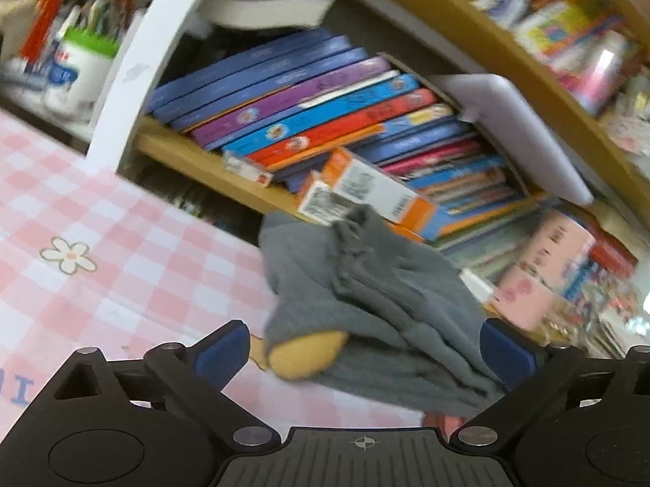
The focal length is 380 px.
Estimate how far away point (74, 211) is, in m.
0.23
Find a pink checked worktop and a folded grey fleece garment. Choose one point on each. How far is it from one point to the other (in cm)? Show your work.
Pink checked worktop: at (83, 205), depth ≈ 23.7 cm
Folded grey fleece garment: at (366, 303), depth ≈ 22.9 cm
Difference in the image plane ≈ 22.7 cm
Depth difference = 23.7 − 22.9 = 0.8 cm
Total distance = √(difference in the image plane² + depth difference²) = √(22.7² + 0.8²) = 22.7 cm
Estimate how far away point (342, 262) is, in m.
0.24
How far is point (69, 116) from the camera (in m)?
0.33
